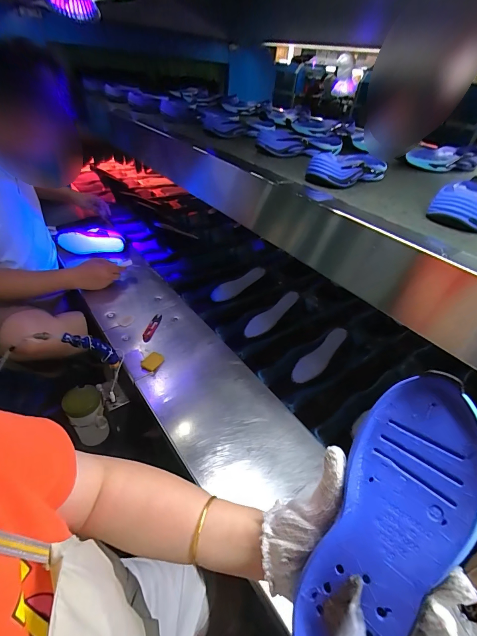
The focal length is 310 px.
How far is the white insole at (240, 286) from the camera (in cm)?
102.3
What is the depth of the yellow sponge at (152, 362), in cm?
72.1
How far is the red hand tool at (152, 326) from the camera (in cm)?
82.2
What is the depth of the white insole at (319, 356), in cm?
81.3
